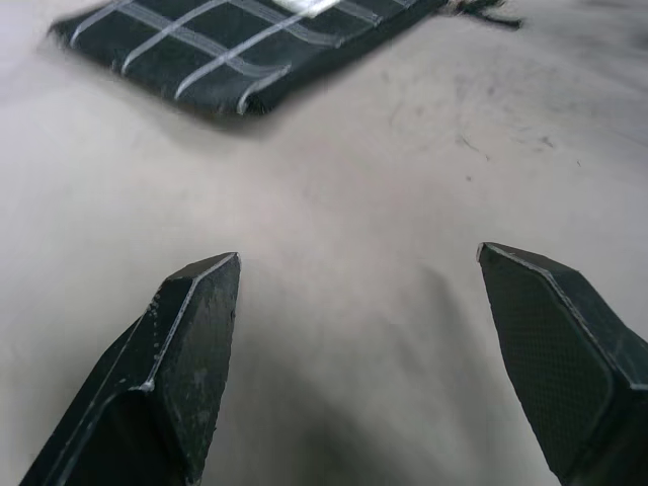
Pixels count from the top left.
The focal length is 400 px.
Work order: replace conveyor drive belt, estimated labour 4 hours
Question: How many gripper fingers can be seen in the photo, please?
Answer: Two gripper fingers

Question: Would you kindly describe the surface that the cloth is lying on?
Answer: The cloth is lying on a pale grey surface with a few dark specks and marks.

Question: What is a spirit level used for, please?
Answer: A spirit level is used to check whether a surface is perfectly horizontal or vertical.

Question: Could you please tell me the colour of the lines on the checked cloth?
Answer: White or light grey

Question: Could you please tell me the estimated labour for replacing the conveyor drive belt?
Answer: The estimated labour is 4 hours.

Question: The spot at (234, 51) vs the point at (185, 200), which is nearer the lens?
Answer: The point at (185, 200)

